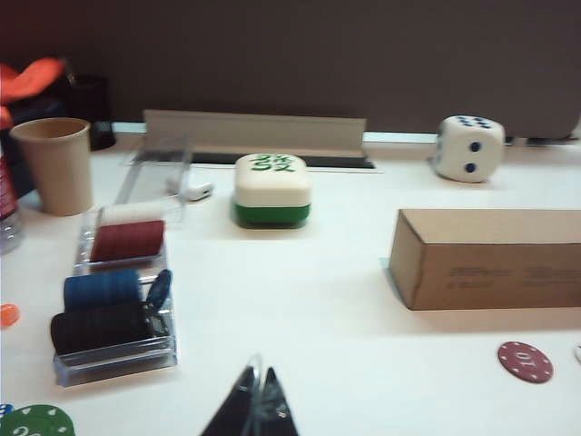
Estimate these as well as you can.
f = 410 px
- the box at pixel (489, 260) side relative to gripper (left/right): right
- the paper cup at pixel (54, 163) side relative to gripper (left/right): left
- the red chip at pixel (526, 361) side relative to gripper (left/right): right
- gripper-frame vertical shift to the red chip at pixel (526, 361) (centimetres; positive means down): 16.4
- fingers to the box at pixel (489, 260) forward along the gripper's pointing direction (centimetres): 21.8
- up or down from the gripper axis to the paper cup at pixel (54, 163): down
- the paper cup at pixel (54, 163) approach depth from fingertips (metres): 0.333
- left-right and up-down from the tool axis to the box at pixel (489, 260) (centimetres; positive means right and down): [16.4, 11.5]
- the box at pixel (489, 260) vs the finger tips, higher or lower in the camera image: higher
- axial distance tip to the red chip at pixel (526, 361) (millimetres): 157
